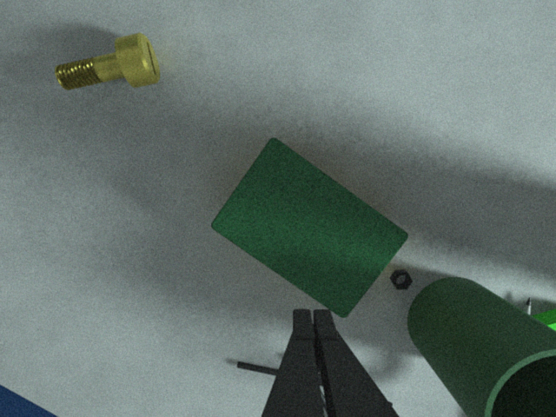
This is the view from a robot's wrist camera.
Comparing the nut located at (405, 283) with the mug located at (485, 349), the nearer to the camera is the mug.
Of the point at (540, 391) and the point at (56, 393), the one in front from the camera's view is the point at (540, 391).
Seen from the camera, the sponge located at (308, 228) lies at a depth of 0.215 meters.
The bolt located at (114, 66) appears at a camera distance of 0.218 meters.
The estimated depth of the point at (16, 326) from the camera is 0.264 meters.
